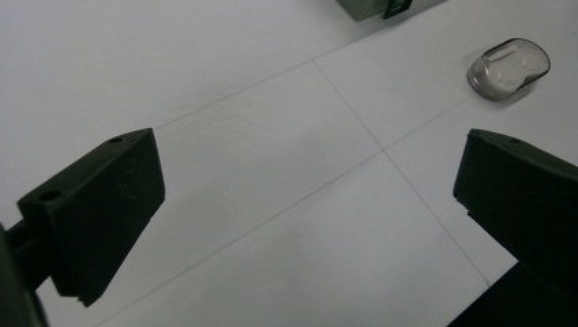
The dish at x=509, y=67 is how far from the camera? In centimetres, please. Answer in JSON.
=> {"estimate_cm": 23.2}
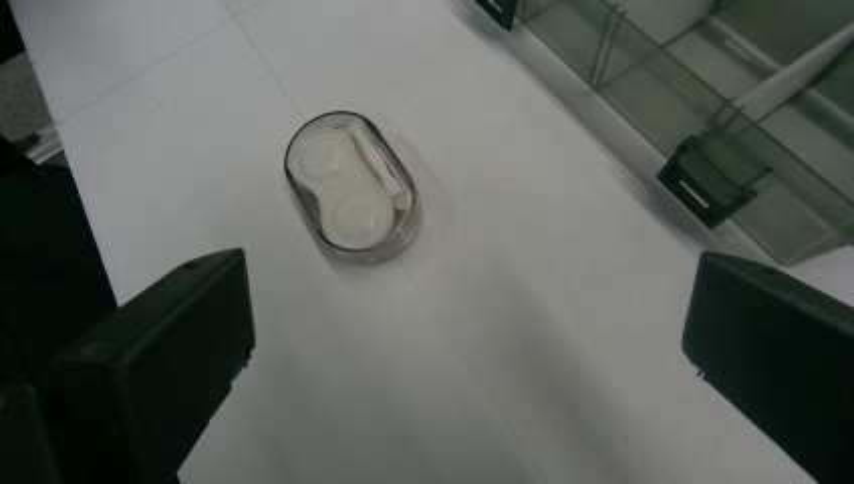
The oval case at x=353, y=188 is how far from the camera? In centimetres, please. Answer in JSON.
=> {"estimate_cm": 16.5}
